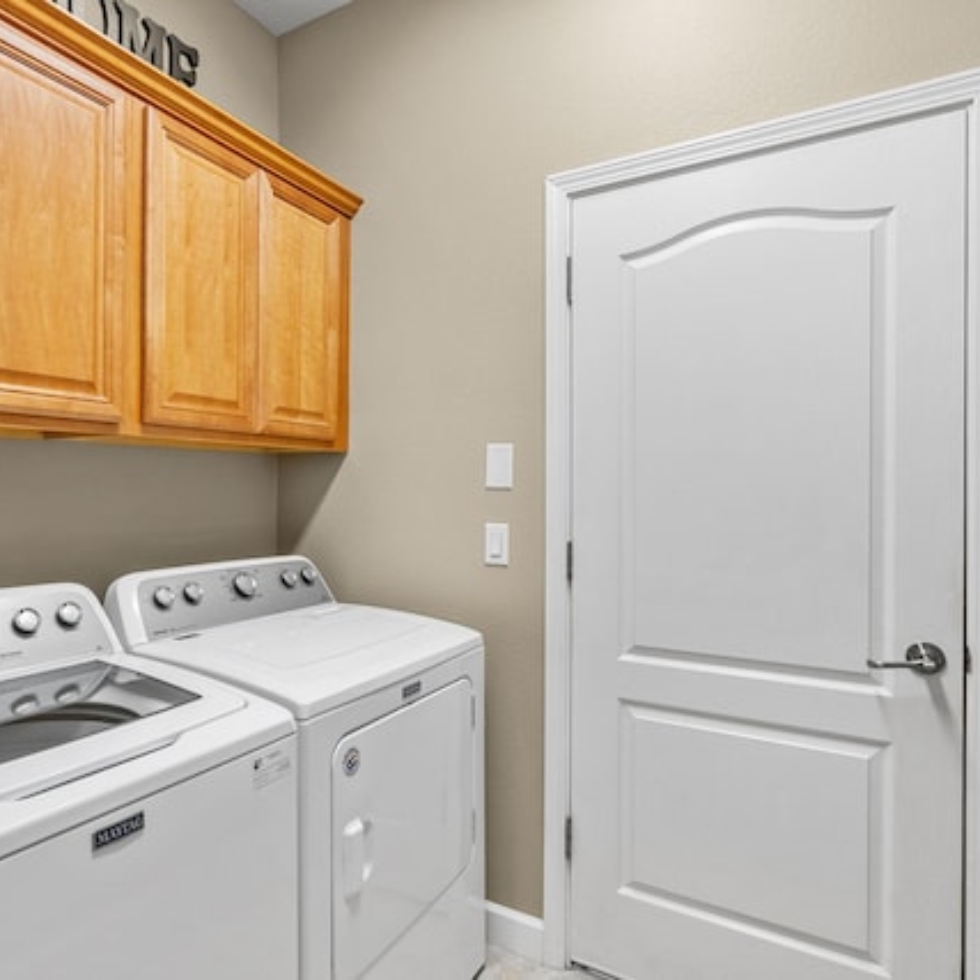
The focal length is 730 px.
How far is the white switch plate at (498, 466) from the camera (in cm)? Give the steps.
Endpoints: (499, 442), (499, 490)
Physical size ~ 13.6 cm
Apparent size = 490 - 442 = 48 px
Depth = focal length * physical size / apparent size = 730 * 13.6 / 48 = 206.8 cm
